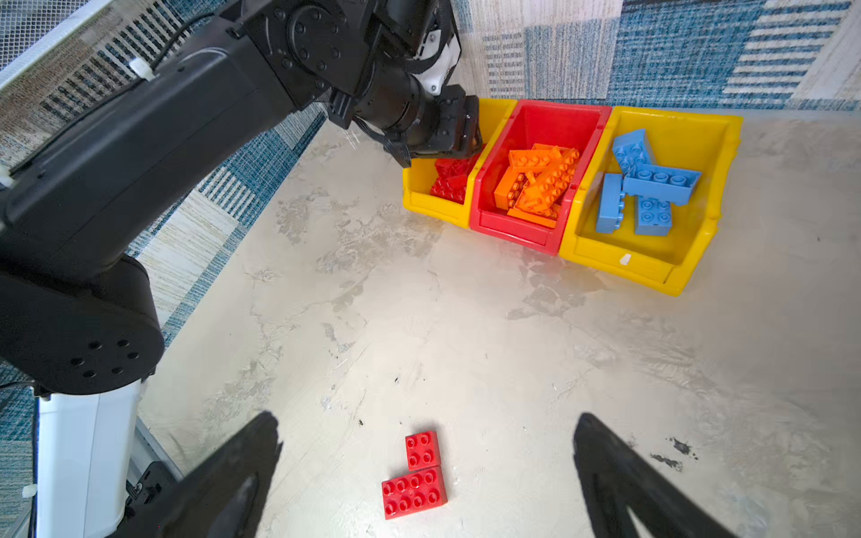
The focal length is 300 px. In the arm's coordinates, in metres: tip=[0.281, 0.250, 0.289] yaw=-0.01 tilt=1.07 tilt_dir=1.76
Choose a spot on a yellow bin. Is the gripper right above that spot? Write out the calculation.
Yellow bin: at (695, 141)
Going straight down, the gripper lands at: (511, 461)
Gap right in the image: about 0.251 m
Gap up in the image: about 0.281 m
Image right, in the arm's axes = (cos(yaw), sin(yaw)) = (cos(-0.01), sin(-0.01)) = (1.000, -0.010)
Image up, in the arm's axes = (-sin(yaw), cos(yaw)) = (0.010, 1.000)
Move = gap right * image right + gap up * image up = 0.251 * (1.000, -0.010) + 0.281 * (0.010, 1.000) = (0.254, 0.278) m
Target = tip + move = (0.281, 0.250) + (0.254, 0.278) = (0.535, 0.528) m
Distance to move = sqrt(0.254^2 + 0.278^2) = 0.377 m
Lined up (within 0.02 m)? 0.377 >= 0.02, so no
